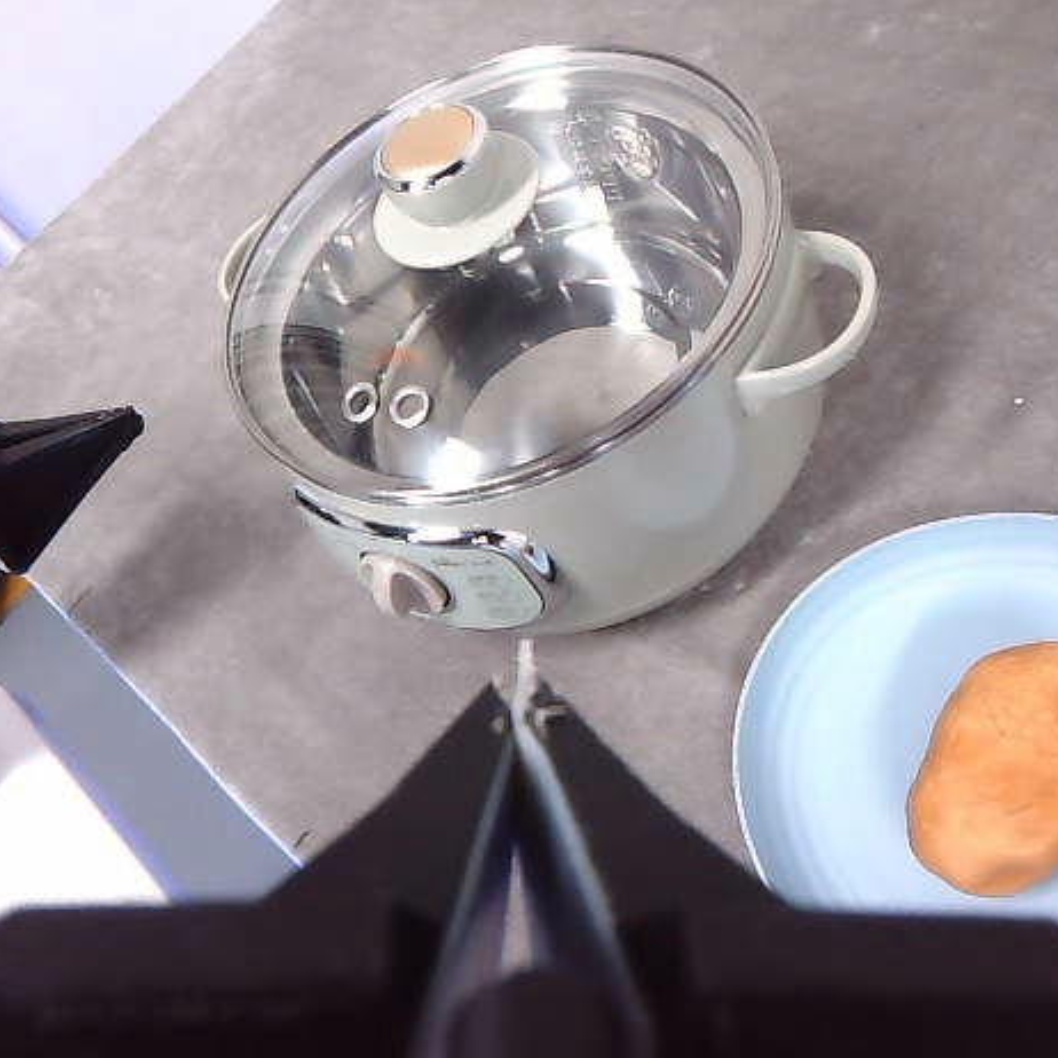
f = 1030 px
Input: What's the distance from my viewpoint to the plate (inches)?
Output: From the lens, the plate is about 16.4 inches away.
Input: Test: the lid width greater than 3.9 inches? (Y/N)
Output: Y
Input: distance camera the lid
Answer in inches.
Output: The depth of the lid is 20.5 inches.
Input: Which is nearer in depth, the potato or the knob seen at (401, 589)?
Output: Between the knob seen at (401, 589) and the potato, the nearer to the camera turns out to be the potato.
Input: Can you estimate how far the lid seen at (514, 266) is from the plate seen at (855, 669) (inches)?
Output: As the crow flies, the plate seen at (855, 669) to the lid seen at (514, 266) is 10.0 inches.
